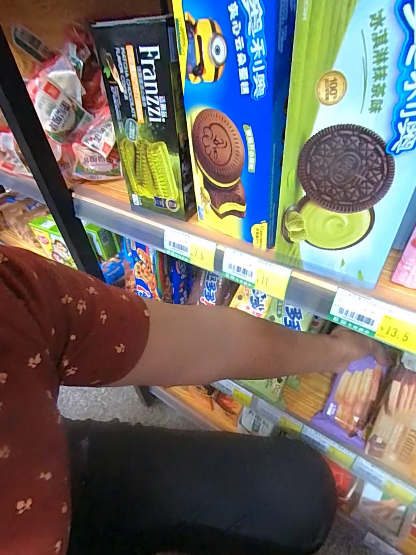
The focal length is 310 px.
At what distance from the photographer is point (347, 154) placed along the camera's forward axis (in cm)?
22.0

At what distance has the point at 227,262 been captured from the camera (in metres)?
0.355

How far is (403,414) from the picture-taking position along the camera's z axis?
0.416m

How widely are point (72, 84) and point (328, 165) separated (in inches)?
19.24

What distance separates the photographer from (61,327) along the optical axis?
209mm

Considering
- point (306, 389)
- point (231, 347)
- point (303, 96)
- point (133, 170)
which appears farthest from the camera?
point (306, 389)

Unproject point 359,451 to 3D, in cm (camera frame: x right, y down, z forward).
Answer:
(22.2, 25.5, 44.8)

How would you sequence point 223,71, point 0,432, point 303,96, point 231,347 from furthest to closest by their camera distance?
point 231,347, point 223,71, point 303,96, point 0,432

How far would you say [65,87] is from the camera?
0.513 metres

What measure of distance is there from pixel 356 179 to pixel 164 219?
23.4 centimetres

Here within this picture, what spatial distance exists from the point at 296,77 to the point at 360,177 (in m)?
0.083

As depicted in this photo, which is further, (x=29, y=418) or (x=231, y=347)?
(x=231, y=347)

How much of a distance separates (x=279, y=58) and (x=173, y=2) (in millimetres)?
119

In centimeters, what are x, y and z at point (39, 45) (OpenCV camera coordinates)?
(-33.6, -46.2, 61.1)

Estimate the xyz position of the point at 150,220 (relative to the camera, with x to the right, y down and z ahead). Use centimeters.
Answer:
(-7.6, -7.5, 40.6)

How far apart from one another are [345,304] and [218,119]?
20.9cm

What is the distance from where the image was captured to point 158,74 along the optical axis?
0.301m

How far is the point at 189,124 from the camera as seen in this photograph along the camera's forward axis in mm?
314

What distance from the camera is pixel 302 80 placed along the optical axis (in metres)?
0.209

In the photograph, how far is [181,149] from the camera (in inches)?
13.33

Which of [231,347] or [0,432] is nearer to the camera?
[0,432]

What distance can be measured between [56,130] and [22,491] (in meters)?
0.509

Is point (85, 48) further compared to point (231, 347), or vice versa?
point (85, 48)
